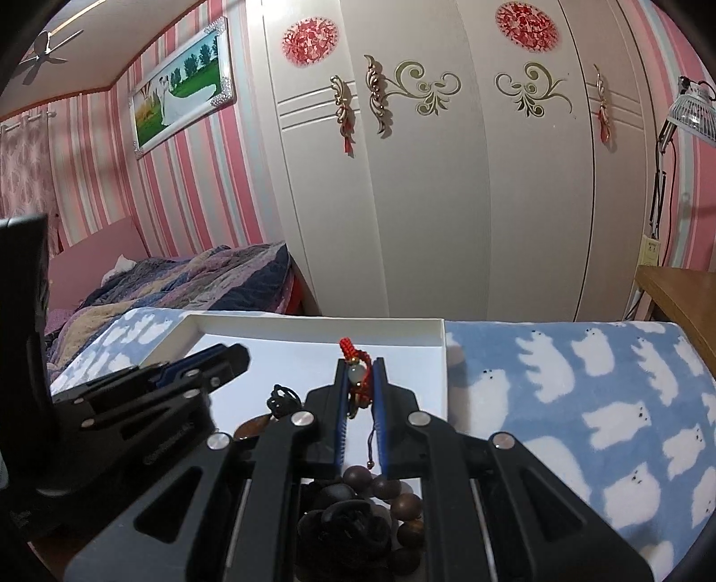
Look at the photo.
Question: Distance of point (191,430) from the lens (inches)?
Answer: 3.0in

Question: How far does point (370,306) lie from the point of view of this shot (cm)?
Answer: 114.8cm

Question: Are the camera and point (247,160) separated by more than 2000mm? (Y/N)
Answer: N

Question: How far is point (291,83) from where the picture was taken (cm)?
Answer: 75.9cm

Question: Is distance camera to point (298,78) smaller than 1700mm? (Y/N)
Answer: Y

